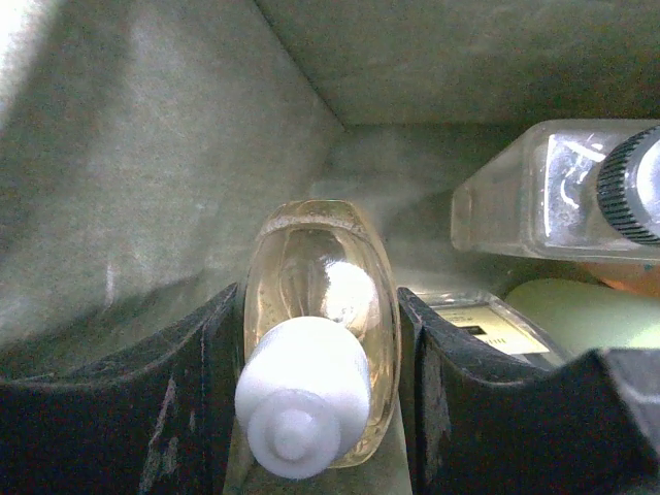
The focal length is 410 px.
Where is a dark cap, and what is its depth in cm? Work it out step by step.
Location: (617, 191)
Opposite edges: (628, 139), (628, 238)
Span in the image = 238 − 139 = 99 px
Physical span ≈ 2.8 cm
Distance = focal length × physical span ÷ span in the image = 410 × 2.8 ÷ 99 = 11.6 cm
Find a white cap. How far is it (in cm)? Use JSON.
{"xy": [311, 373], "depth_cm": 8.9}
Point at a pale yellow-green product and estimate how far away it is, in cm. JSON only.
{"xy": [578, 314], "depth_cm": 18.7}
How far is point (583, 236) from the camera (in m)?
0.123
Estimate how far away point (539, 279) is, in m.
0.266
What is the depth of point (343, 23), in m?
0.157
